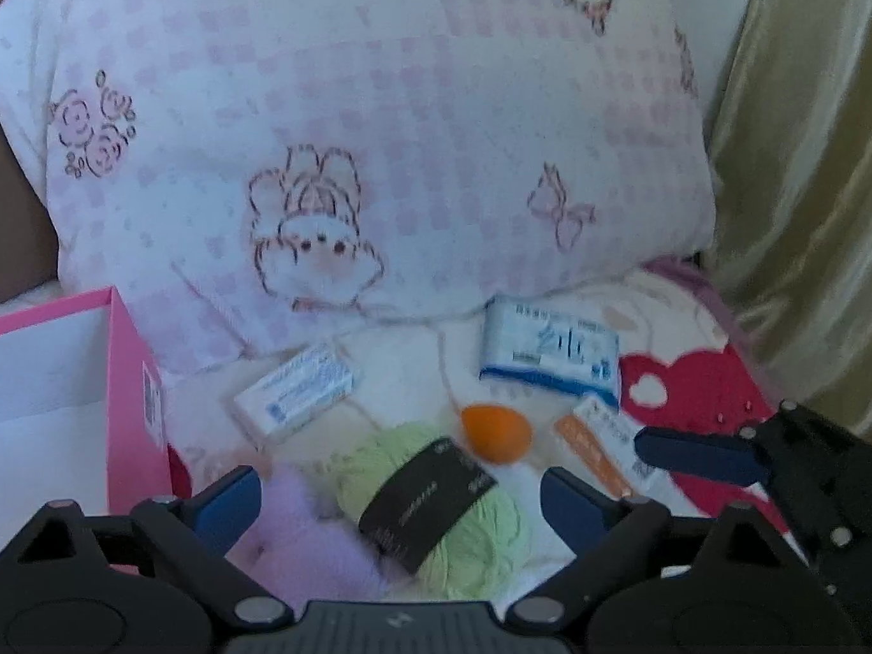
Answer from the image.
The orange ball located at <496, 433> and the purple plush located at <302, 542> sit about 6 in from each other.
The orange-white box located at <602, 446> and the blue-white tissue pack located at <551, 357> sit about 3 in from each other.
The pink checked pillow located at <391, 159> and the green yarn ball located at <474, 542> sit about 11 in from each other.
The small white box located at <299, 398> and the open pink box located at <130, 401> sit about 5 in from each other.
